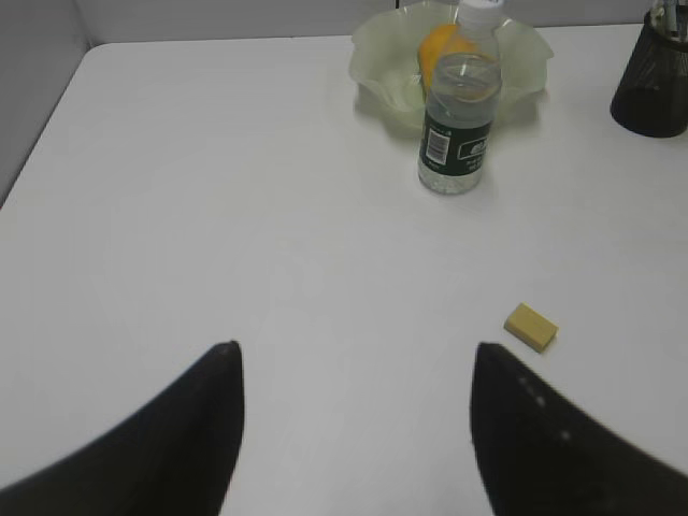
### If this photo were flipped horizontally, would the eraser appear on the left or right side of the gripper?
Left

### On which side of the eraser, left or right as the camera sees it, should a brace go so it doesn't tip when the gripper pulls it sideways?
Left

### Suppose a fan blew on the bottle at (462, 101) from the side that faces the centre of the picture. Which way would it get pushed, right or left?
Right

